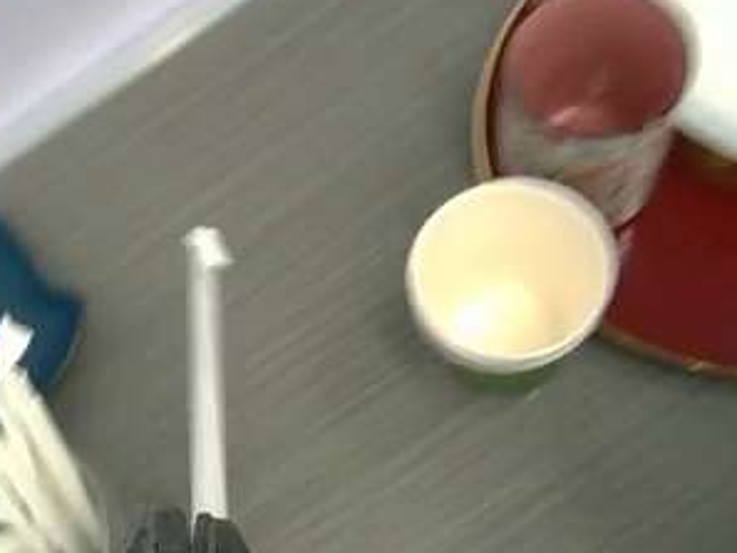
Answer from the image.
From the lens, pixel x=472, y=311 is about 46.2 centimetres away.
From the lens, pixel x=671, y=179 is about 60.3 centimetres away.
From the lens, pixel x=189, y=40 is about 68.8 centimetres away.
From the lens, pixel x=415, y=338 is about 58.9 centimetres away.
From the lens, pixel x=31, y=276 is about 61.0 centimetres away.
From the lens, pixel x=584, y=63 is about 50.5 centimetres away.
